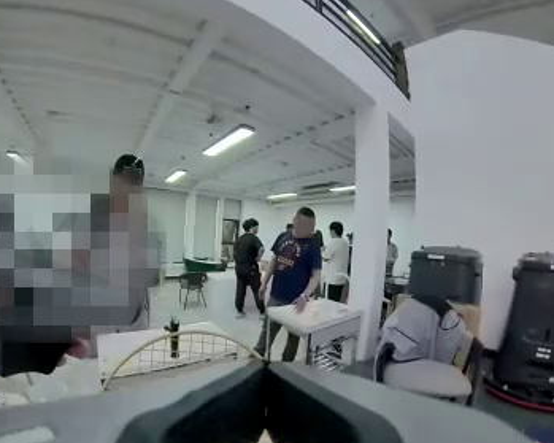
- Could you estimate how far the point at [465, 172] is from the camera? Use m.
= 2.17
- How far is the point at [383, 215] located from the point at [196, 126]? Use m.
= 2.69
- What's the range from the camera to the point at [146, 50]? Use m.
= 1.67
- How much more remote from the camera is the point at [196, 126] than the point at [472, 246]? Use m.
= 1.14
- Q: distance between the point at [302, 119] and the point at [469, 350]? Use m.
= 2.92
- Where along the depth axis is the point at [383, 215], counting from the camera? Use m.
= 2.04
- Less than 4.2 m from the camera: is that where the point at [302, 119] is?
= Yes
